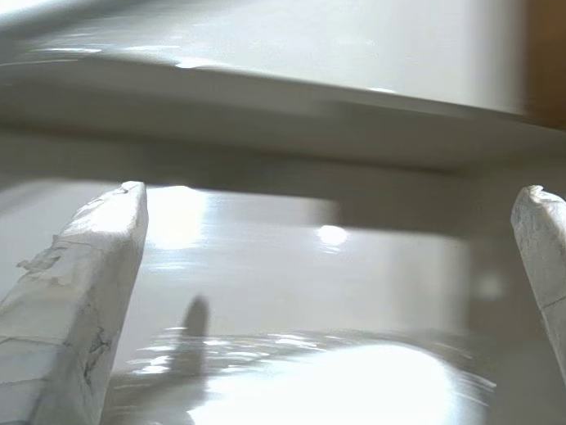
point 451,381 vs point 212,65 farther ... point 451,381
nearer of point 550,108 and point 498,273 ... point 550,108
the bagged slippers at 320,410 distance from lens (cm) ... 40.0
point 239,414 camera range (cm) ... 38.7
viewer distance to point 348,186 (cm) ... 45.4
point 431,258 z-depth (cm) ... 47.1
